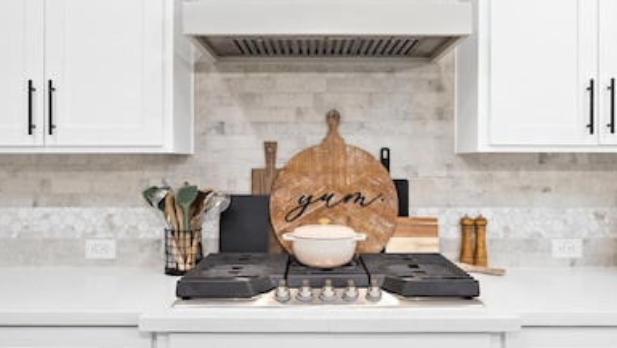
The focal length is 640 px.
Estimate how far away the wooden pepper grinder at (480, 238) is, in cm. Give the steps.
Edges: (480, 215), (480, 267)
Real size ~ 19.6 cm
Size in the image = 267 - 215 = 52 px
Distance from the camera = focal length * real size / size in the image = 640 * 19.6 / 52 = 241.2 cm
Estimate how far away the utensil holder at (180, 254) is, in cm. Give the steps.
Edges: (180, 230), (180, 275)
Real size ~ 16.2 cm
Size in the image = 275 - 230 = 45 px
Distance from the camera = focal length * real size / size in the image = 640 * 16.2 / 45 = 230.4 cm
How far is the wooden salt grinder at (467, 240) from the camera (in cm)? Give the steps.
Edges: (467, 215), (466, 264)
Real size ~ 18.7 cm
Size in the image = sqrt((467 - 466)**2 + (264 - 215)**2) = 49 px
Distance from the camera = focal length * real size / size in the image = 640 * 18.7 / 49 = 244.2 cm
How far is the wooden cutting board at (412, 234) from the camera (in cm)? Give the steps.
Edges: (386, 246), (439, 245)
Real size ~ 20.4 cm
Size in the image = sqrt((439 - 386)**2 + (246 - 245)**2) = 53 px
Distance from the camera = focal length * real size / size in the image = 640 * 20.4 / 53 = 246.3 cm
